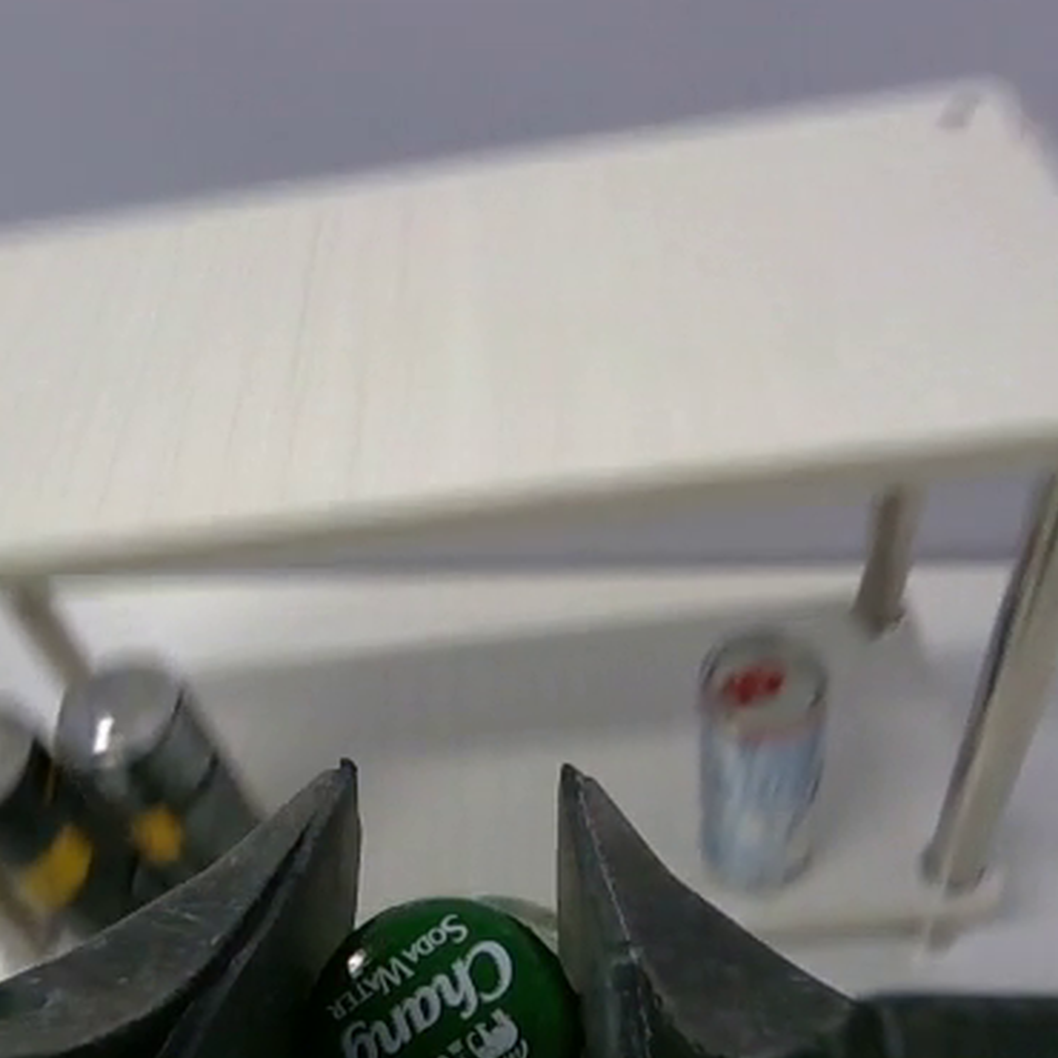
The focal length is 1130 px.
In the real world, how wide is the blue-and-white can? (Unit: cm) It measures about 4.9cm.
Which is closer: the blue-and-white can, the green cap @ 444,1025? The green cap is closer.
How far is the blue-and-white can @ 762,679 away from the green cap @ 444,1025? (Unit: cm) Somewhere around 35.5cm.
